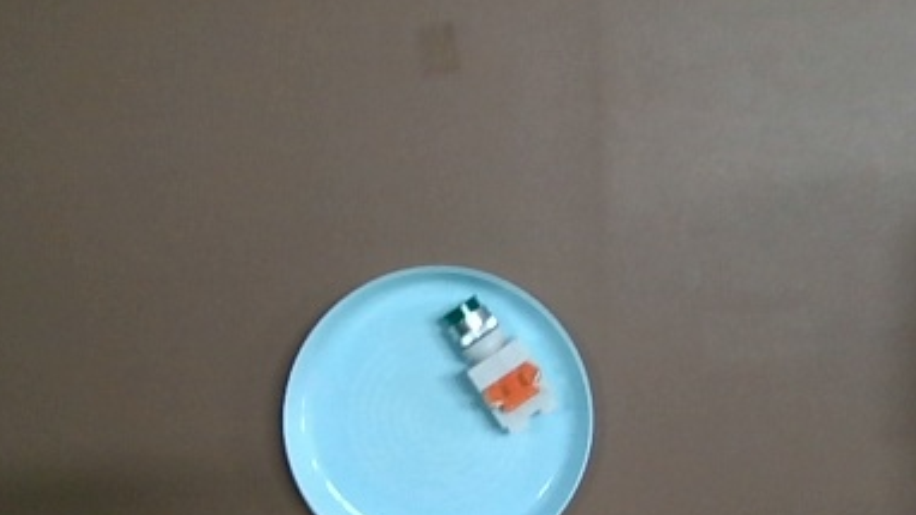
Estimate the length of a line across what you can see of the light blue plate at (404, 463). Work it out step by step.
True size: about 18.4 cm
Opposite edges: (287, 403), (592, 437)
Size in the image = sqrt((592 - 287)^2 + (437 - 403)^2) = 307 px
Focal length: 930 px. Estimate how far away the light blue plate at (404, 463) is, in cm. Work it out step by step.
Distance from the camera = focal length * true size / size in the image = 930 * 18.4 / 307 = 55.7 cm
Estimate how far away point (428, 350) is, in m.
0.564
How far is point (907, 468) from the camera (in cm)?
57.4
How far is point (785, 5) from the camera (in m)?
0.553
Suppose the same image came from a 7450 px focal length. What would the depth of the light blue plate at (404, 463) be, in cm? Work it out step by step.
Distance from the camera = focal length * true size / size in the image = 7450 * 18.4 / 307 = 446.5 cm
